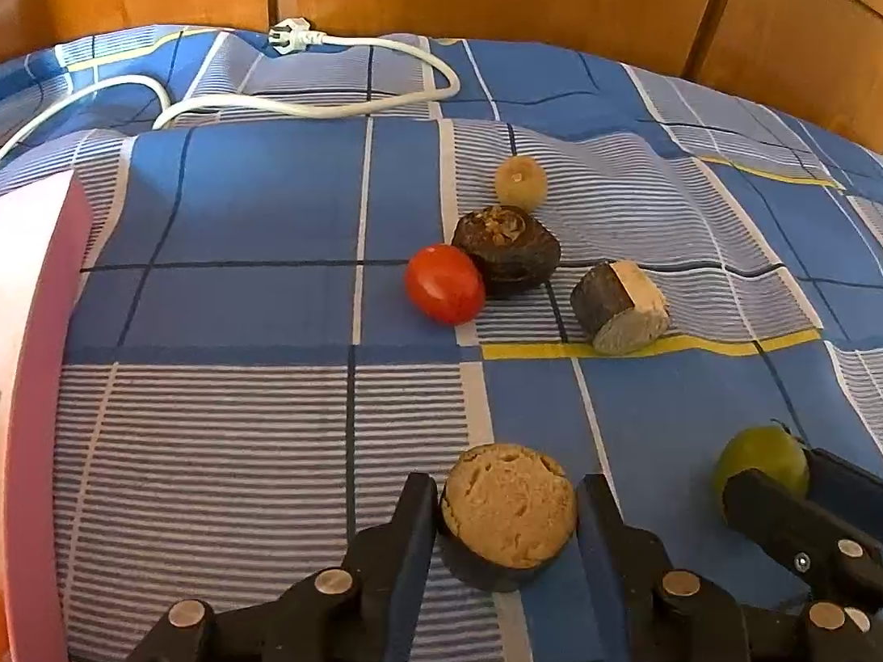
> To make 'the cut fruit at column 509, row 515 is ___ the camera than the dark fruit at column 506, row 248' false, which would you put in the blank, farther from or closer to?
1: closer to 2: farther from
2: farther from
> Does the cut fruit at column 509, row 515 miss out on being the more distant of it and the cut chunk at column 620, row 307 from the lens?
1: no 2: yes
2: yes
